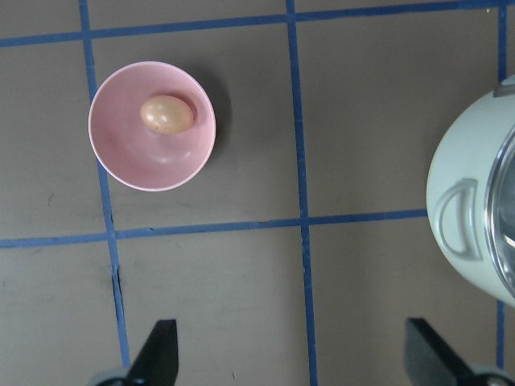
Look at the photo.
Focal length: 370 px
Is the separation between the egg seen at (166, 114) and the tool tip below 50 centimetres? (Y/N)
Y.
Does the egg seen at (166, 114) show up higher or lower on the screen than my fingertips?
Higher.
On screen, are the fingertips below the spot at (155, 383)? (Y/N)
N.
